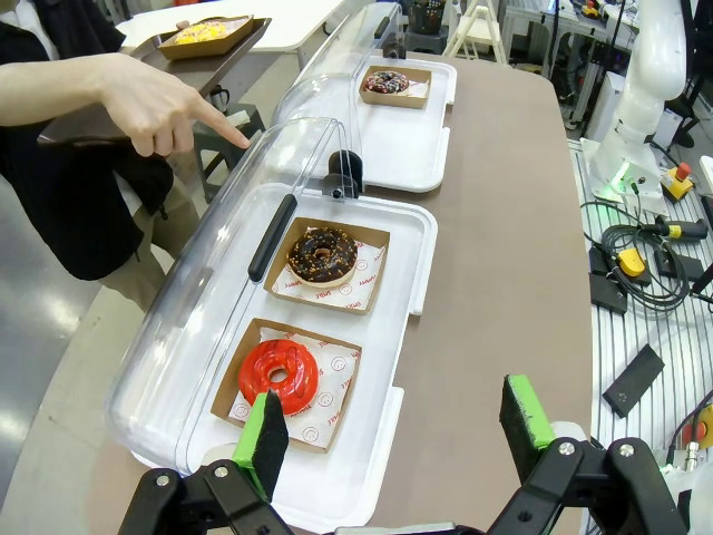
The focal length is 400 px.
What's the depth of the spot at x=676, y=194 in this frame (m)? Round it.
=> 0.80 m
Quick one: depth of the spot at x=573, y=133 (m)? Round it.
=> 1.97 m
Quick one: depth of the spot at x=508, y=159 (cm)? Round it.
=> 69 cm
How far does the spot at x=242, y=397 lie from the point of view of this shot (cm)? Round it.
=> 44 cm
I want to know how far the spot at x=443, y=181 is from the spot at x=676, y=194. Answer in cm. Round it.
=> 71 cm
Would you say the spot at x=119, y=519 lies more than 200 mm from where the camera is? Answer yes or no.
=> yes
